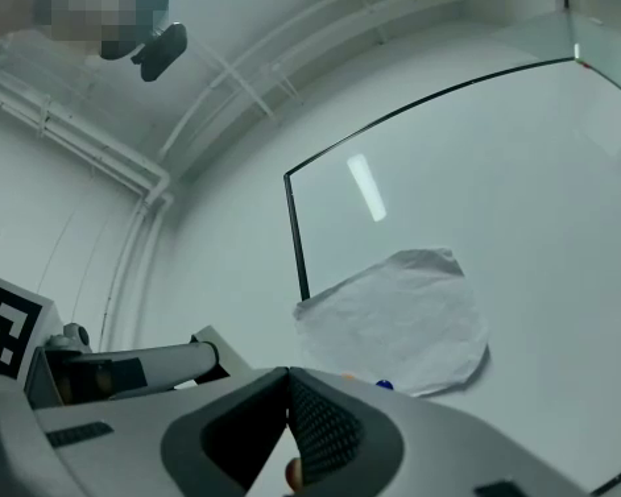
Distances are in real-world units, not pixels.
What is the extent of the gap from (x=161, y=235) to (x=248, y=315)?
5.349ft

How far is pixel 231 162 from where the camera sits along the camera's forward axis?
1.888 meters

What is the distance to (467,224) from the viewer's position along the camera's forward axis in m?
0.298

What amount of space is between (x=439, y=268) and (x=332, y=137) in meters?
1.147

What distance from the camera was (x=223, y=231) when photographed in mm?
1347

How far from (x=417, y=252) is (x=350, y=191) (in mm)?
231

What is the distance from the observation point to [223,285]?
3.539 feet

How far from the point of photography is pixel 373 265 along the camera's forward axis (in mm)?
331

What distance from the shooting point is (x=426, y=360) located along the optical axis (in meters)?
0.242

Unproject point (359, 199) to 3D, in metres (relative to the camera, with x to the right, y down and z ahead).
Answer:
(0.108, -0.108, 0.437)

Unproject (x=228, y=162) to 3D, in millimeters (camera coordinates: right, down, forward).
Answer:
(-848, -936, 1946)

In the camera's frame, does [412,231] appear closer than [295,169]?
Yes

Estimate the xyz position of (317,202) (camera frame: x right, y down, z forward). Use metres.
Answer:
(0.018, -0.117, 0.503)

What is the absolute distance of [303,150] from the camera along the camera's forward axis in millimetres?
1260

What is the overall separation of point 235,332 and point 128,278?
1269 millimetres

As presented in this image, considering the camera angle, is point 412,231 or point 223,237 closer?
point 412,231

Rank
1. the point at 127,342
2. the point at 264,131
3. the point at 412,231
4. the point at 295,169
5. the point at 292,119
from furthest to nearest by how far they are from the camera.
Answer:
the point at 264,131, the point at 292,119, the point at 127,342, the point at 295,169, the point at 412,231

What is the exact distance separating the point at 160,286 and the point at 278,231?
1.395 meters

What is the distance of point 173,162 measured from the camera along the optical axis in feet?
6.569

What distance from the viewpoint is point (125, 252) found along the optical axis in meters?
1.297

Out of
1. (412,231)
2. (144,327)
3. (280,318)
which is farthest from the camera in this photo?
(144,327)

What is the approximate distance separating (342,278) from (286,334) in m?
0.480

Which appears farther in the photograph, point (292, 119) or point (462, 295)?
point (292, 119)
